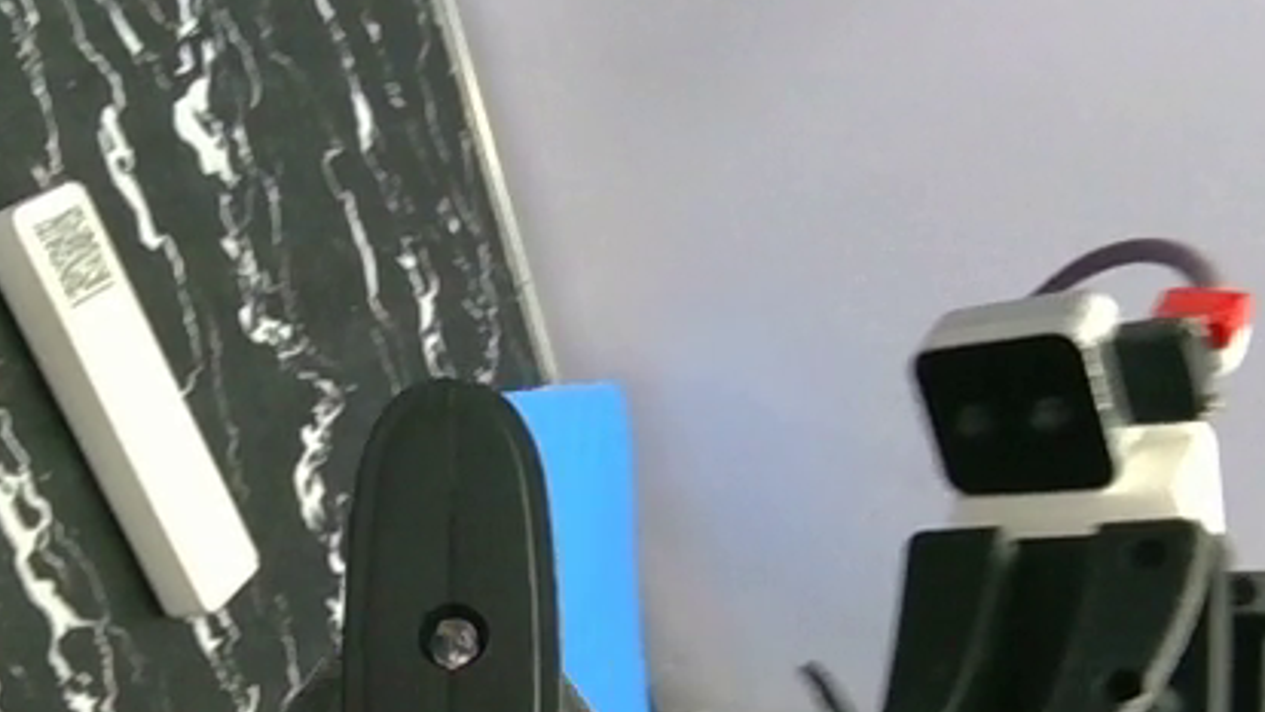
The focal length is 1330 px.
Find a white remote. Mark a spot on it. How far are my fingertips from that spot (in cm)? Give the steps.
Where the fingertips would meet: pixel (447, 683), depth ≈ 14.9 cm
White remote: pixel (47, 245), depth ≈ 41.6 cm
Ahead = object depth - fingertip depth = 41.6 - 14.9 = 26.7 cm
Right of the fingertips ≈ -13.1 cm
Down from the fingertips ≈ -10.6 cm
Total distance = sqrt(ahead^2 + right^2 + down^2) = sqrt(26.7^2 + (-13.1)^2 + (-10.6)^2) = 31.6 cm
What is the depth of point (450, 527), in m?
0.09
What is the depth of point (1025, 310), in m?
0.30
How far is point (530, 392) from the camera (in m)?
0.70
